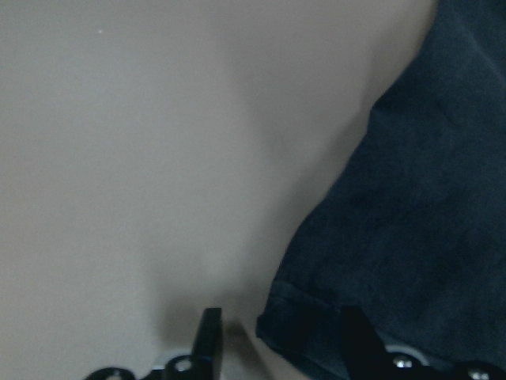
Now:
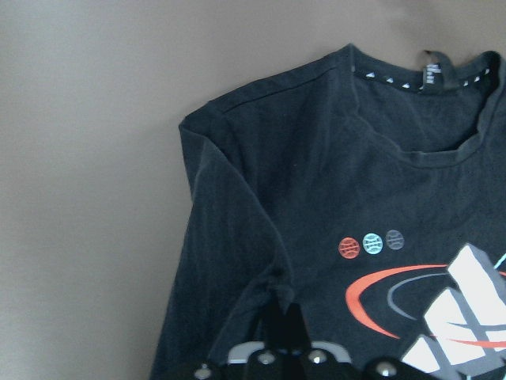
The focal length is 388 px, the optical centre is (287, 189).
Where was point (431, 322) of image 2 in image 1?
out of view
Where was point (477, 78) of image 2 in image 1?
out of view
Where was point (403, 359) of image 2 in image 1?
out of view
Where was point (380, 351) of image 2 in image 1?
out of view
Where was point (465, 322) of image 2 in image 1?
out of view
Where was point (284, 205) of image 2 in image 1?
out of view
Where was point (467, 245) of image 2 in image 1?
out of view
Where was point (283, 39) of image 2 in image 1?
out of view
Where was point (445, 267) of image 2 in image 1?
out of view
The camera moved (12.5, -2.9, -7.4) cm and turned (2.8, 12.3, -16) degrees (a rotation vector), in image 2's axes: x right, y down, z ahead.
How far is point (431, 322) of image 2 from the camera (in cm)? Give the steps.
Same point in image 1: out of view, so can't triangulate
Depth by eye ~ 32.3 cm
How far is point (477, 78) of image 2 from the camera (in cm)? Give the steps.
Same point in image 1: out of view, so can't triangulate
Depth by eye ~ 41.4 cm
